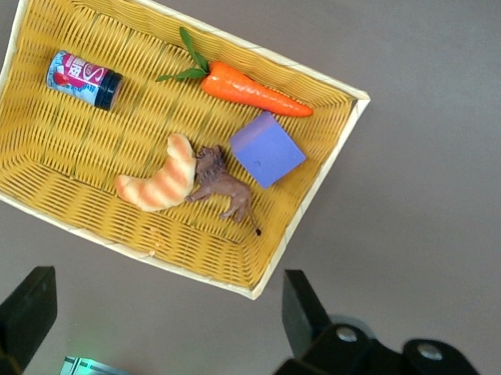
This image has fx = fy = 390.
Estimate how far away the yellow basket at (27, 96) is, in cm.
44.4
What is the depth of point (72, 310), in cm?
57.8
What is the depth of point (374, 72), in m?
0.477
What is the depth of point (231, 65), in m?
0.458
